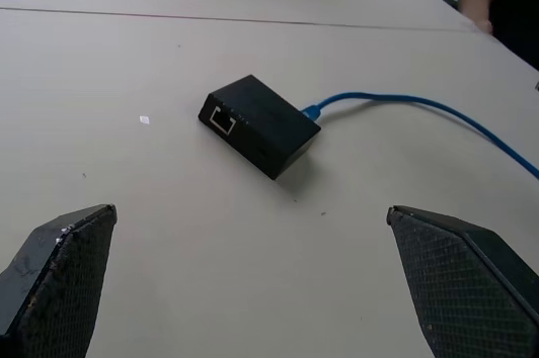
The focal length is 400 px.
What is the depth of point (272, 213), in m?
0.199
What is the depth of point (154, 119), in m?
0.212
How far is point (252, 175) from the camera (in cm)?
21.3
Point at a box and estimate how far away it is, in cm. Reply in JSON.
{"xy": [258, 124], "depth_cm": 21.6}
